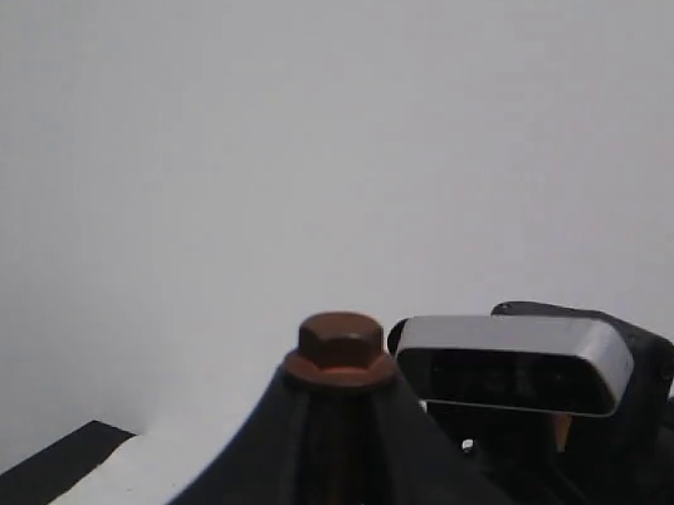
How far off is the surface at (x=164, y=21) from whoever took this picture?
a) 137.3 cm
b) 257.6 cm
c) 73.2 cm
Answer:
c
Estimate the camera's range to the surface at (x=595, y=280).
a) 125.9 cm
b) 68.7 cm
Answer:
b
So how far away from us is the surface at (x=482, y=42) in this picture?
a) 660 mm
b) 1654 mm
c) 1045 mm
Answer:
a
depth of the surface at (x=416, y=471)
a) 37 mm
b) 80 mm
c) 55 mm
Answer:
b
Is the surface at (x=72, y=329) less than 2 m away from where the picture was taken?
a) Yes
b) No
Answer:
a
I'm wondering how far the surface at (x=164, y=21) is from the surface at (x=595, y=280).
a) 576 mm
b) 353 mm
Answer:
a
